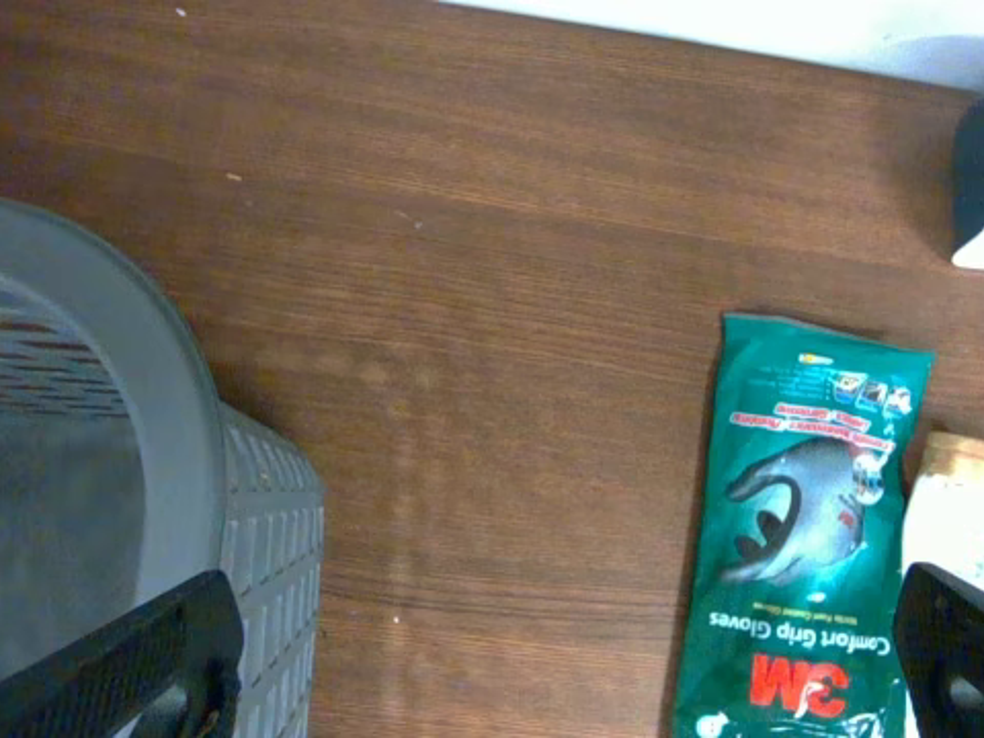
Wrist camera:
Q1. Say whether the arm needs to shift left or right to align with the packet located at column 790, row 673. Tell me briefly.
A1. Looks like right.

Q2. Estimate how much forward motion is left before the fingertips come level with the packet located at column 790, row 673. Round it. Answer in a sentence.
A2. I'd say 21 centimeters.

